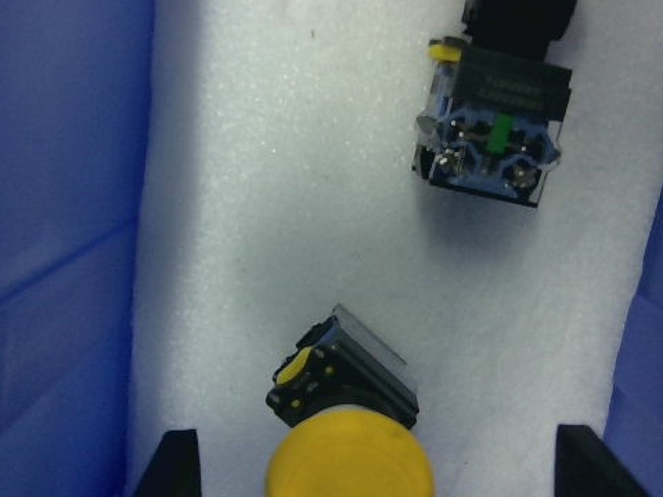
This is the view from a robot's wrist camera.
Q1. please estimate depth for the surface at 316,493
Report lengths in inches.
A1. 5.7 in

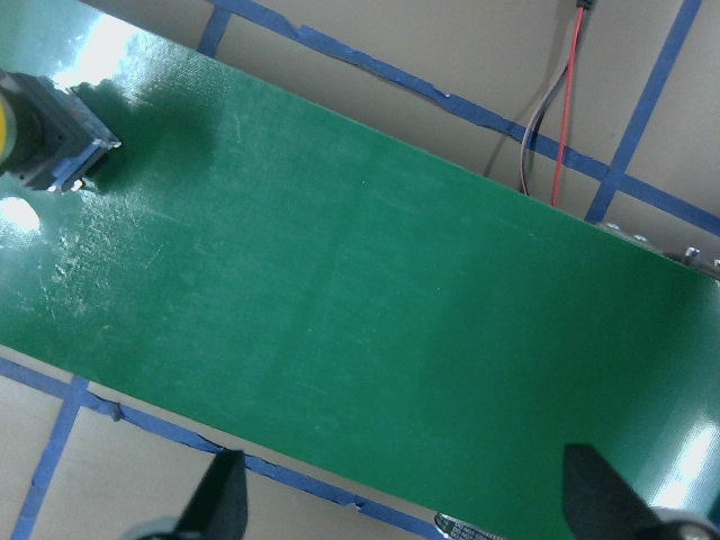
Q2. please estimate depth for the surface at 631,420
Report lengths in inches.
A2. 9.6 in

